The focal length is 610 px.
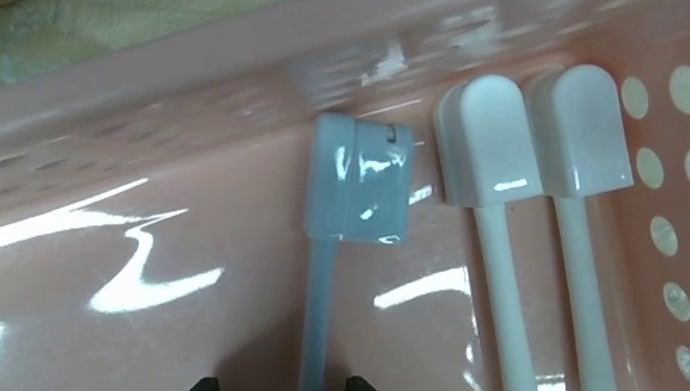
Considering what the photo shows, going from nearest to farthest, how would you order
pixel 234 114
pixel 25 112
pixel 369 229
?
pixel 25 112, pixel 234 114, pixel 369 229

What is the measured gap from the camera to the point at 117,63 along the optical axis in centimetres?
6.8

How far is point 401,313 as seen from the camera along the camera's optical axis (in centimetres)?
15.1

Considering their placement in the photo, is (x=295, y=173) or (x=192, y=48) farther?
(x=295, y=173)

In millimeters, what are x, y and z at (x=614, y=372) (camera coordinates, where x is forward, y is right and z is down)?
(154, 66, 44)

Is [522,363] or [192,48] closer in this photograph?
[192,48]

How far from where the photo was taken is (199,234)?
147mm

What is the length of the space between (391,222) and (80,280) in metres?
0.078

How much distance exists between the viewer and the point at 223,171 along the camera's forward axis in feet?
0.478

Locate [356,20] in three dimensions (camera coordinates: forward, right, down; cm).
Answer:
(6.9, 0.1, -1.9)

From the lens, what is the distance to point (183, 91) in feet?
0.231

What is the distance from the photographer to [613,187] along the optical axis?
133mm

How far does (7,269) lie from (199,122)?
0.081m

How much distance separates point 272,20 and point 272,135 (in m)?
0.077

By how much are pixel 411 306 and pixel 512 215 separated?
3.3 cm

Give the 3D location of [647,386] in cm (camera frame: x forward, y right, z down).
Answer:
(15.2, 7.4, 4.7)

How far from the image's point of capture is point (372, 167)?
134mm

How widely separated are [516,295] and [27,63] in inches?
5.11

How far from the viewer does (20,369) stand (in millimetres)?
146

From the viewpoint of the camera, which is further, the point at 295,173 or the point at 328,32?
the point at 295,173

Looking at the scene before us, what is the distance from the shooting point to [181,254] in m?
0.147

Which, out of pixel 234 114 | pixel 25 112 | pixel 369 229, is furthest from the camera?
pixel 369 229

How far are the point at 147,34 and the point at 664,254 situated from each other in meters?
0.126
